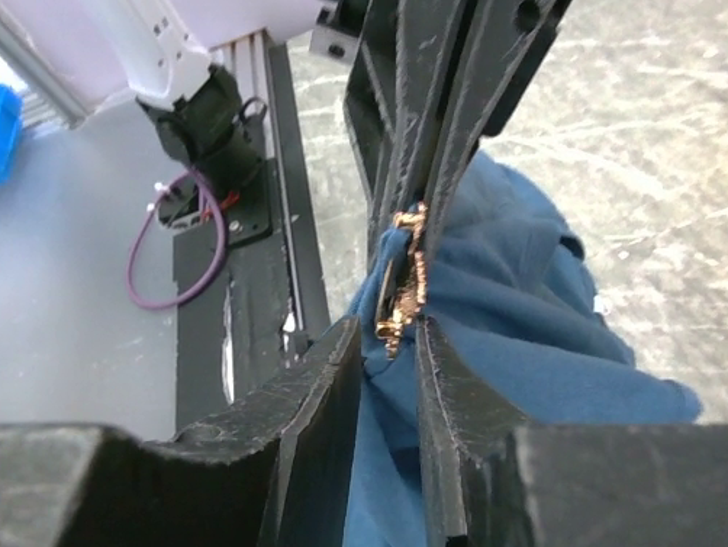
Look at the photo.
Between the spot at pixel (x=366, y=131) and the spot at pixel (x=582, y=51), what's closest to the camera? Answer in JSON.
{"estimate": "spot at pixel (x=366, y=131)"}
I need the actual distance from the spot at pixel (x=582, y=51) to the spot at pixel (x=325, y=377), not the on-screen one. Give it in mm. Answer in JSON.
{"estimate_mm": 610}
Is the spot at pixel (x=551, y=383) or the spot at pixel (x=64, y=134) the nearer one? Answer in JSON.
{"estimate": "spot at pixel (x=551, y=383)"}
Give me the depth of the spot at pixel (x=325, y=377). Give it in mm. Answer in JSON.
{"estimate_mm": 100}
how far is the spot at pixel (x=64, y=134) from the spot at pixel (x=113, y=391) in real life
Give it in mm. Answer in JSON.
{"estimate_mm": 475}
